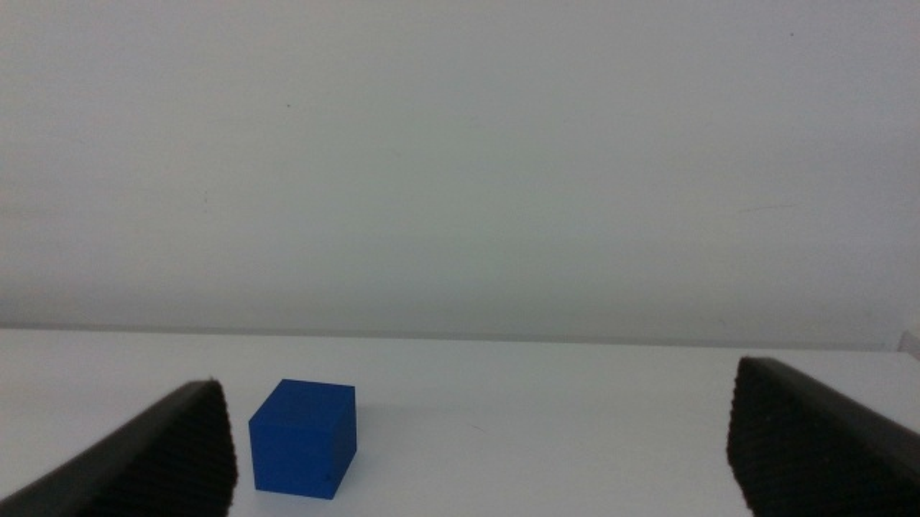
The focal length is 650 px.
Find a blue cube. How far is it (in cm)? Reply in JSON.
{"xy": [302, 424], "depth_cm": 40.0}
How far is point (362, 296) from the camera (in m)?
0.645
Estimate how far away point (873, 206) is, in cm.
60.2
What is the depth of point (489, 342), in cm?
61.0
